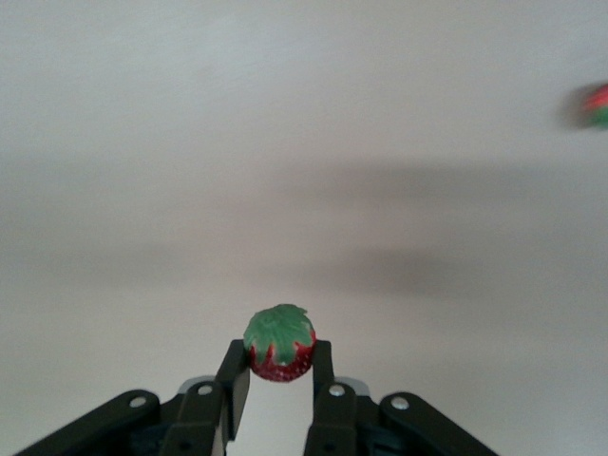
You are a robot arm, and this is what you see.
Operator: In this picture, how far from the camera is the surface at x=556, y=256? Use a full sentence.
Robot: The surface at x=556, y=256 has a depth from the camera of 32.4 cm.
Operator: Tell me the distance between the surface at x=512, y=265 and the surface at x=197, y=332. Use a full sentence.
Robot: The distance from the surface at x=512, y=265 to the surface at x=197, y=332 is 30.3 cm.
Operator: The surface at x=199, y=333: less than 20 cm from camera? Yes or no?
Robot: no
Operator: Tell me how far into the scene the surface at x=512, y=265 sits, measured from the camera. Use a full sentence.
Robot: Along the camera's viewing axis, the surface at x=512, y=265 is 32.8 cm out.
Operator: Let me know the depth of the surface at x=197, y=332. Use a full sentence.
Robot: The camera sees the surface at x=197, y=332 at a depth of 36.3 cm.
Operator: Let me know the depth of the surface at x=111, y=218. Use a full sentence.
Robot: Looking through the camera, the surface at x=111, y=218 is about 32.7 cm away.
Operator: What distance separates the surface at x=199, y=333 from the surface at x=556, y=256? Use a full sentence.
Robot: As the crow flies, the surface at x=199, y=333 to the surface at x=556, y=256 is 34.0 cm.
